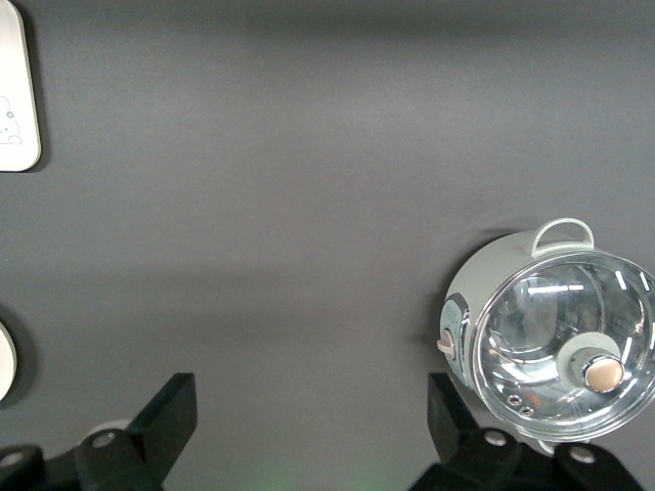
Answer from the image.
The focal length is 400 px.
depth of the spot at pixel x=478, y=67
In cm, please. A rough figure will do. Write numbers in words.
Fifty-two centimetres

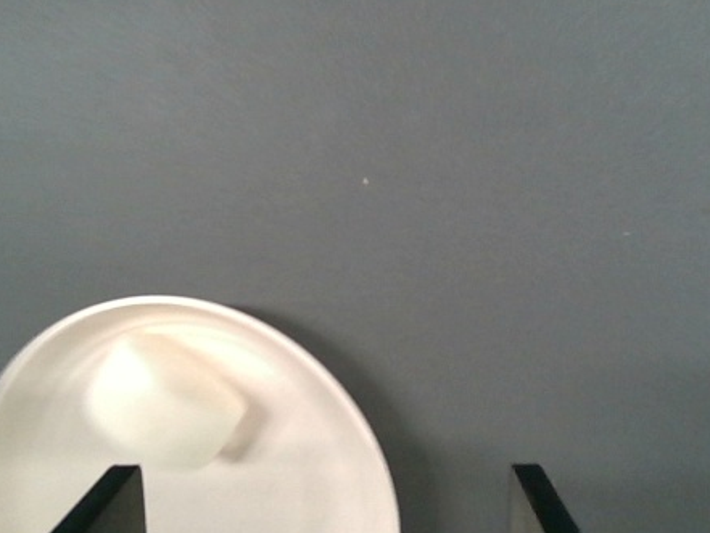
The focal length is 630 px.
depth of the spot at pixel x=419, y=366
In cm, please. A rough figure will do. Write numbers in words.
Twenty-six centimetres

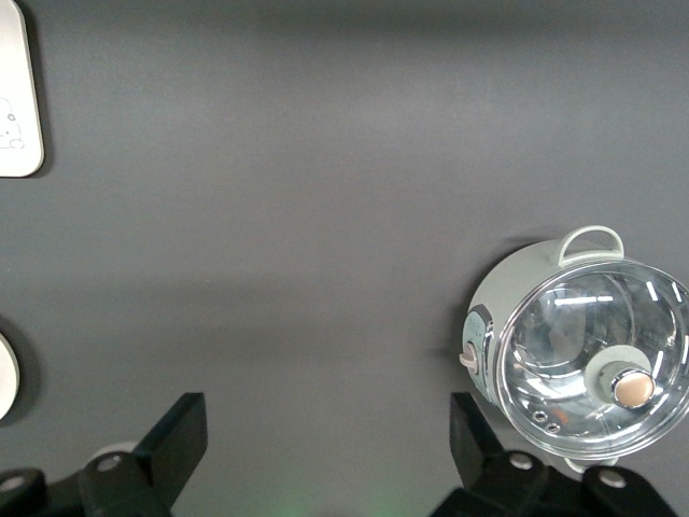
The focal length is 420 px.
depth of the spot at pixel x=209, y=404
In cm, please. A rough figure will do. Write numbers in words.
Sixty-two centimetres

